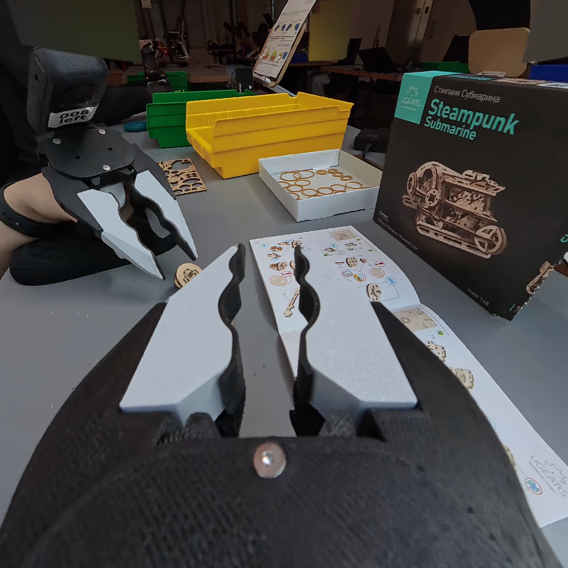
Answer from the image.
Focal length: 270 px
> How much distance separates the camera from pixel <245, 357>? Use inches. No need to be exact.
approx. 9 inches
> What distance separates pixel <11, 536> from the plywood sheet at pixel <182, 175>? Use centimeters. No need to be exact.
approx. 54 centimeters
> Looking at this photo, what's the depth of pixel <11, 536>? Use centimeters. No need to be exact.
approx. 5 centimeters
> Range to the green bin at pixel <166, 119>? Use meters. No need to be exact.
approx. 0.63 meters
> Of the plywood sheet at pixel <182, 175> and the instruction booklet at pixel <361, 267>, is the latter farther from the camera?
no
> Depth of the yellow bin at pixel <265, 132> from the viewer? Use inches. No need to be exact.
approx. 19 inches
